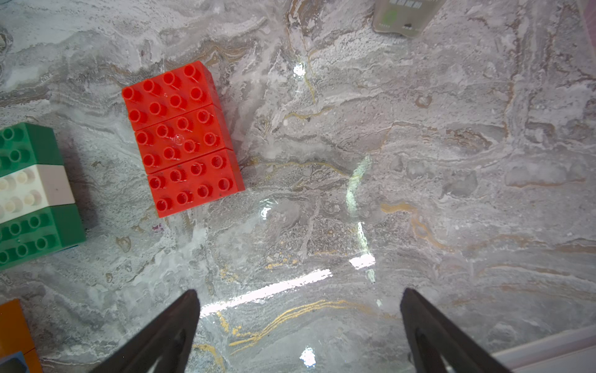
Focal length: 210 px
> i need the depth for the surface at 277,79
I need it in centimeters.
I'd estimate 19.2 centimeters.
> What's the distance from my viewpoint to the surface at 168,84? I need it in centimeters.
It's about 15.2 centimeters away.
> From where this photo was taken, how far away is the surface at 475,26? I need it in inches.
Maybe 7.3 inches.
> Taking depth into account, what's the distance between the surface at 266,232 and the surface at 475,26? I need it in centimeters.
My estimate is 25.5 centimeters.
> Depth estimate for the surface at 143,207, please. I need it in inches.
7.8 inches, roughly.
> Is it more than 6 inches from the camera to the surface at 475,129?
yep
